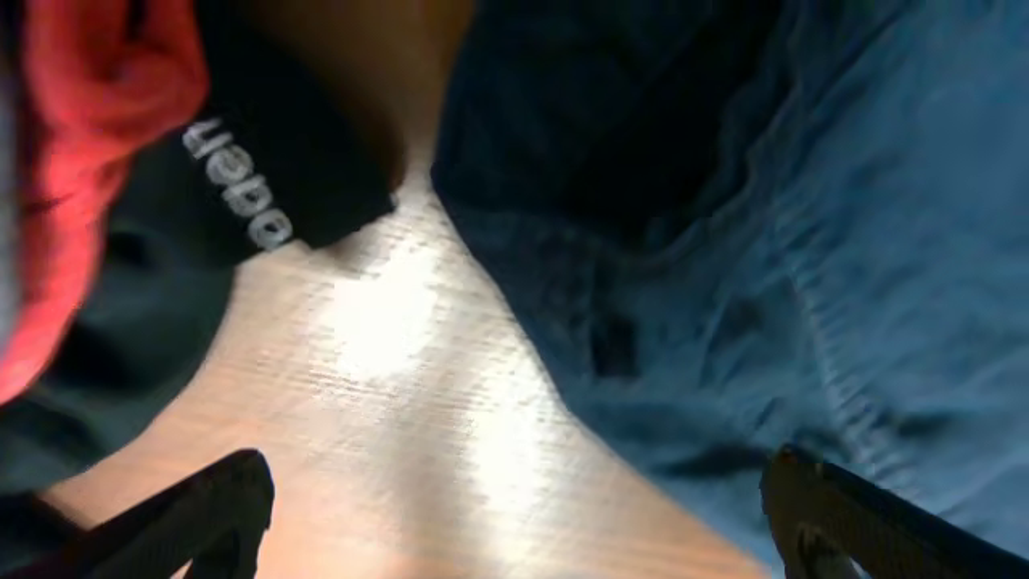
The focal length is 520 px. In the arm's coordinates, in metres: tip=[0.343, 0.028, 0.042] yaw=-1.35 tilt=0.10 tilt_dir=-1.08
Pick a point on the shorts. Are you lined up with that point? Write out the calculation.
Shorts: pixel (772, 256)
Going straight down, the gripper lands at: (496, 331)
Offset right in the image ≈ 0.074 m
Offset up in the image ≈ 0.021 m
Image right, in the arm's axes = (cos(yaw), sin(yaw)) = (cos(-1.35), sin(-1.35)) = (0.219, -0.976)
Image up, in the arm's axes = (-sin(yaw), cos(yaw)) = (0.976, 0.219)
Move = offset right × image right + offset up × image up = 0.074 × (0.219, -0.976) + 0.021 × (0.976, 0.219) = (0.037, -0.068) m
Goal = tip + move = (0.343, 0.028) + (0.037, -0.068) = (0.380, -0.040) m
Length of the move = √(0.037² + (-0.068)²) = 0.077 m
Lined up (within 0.02 m)? 0.077 ≥ 0.02, so no
